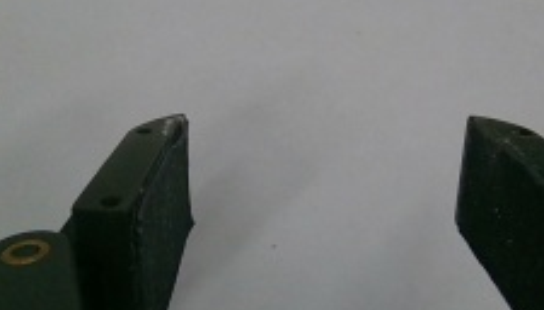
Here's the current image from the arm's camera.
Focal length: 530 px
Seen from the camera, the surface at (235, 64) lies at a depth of 15.5 centimetres.
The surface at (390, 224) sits 15.2 centimetres from the camera.
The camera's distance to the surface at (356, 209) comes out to 15.0 centimetres.
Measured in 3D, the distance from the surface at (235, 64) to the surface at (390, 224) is 6.5 centimetres.
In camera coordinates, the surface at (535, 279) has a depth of 8.0 centimetres.
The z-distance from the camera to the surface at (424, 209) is 15.6 centimetres.
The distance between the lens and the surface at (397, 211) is 15.3 centimetres.
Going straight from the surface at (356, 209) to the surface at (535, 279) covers 7.2 centimetres.
